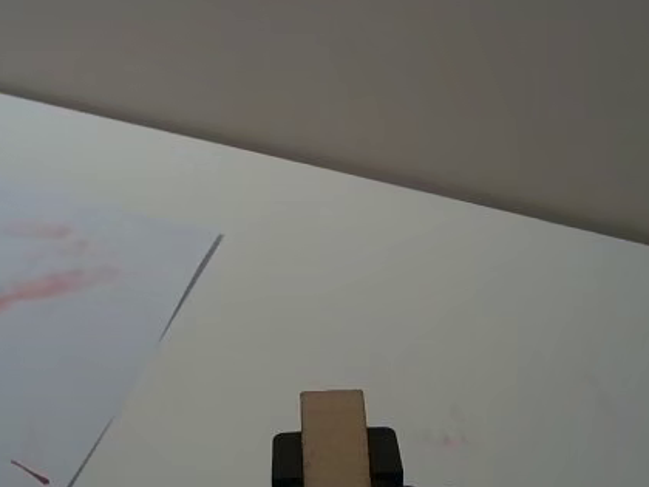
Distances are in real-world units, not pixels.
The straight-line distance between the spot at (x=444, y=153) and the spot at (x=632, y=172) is 12.4 centimetres.
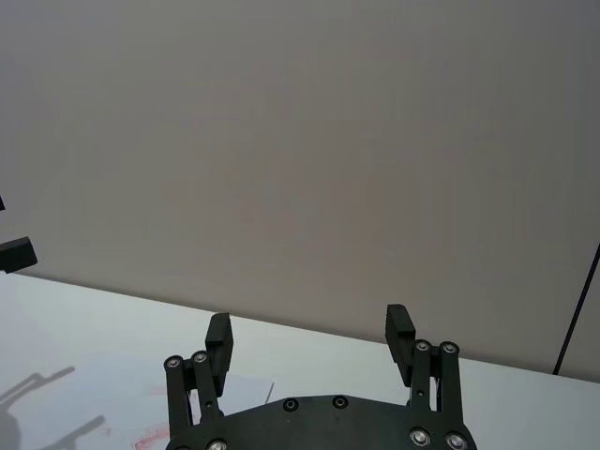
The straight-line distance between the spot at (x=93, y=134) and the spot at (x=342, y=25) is 32.7 centimetres.
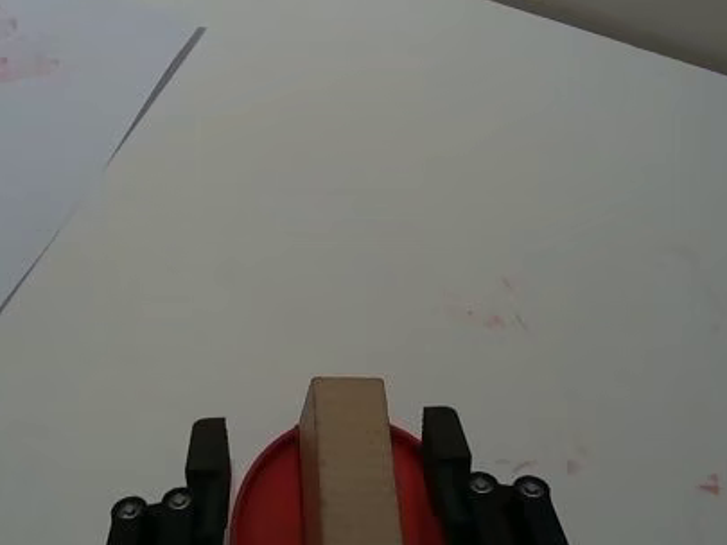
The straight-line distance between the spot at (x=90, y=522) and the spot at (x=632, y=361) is 18.8 centimetres.
